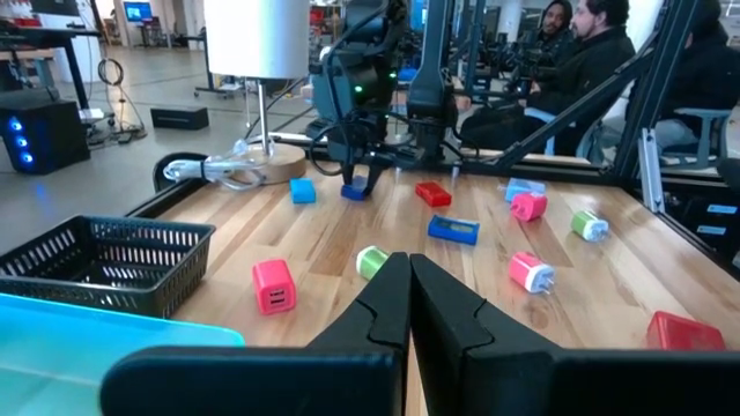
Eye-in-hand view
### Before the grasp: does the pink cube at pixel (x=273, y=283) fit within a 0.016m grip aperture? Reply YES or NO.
NO.

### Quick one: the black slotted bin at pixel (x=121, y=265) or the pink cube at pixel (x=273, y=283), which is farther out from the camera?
The black slotted bin.

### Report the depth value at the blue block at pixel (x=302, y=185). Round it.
59cm.

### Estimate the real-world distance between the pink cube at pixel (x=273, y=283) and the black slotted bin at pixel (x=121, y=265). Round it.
19cm.

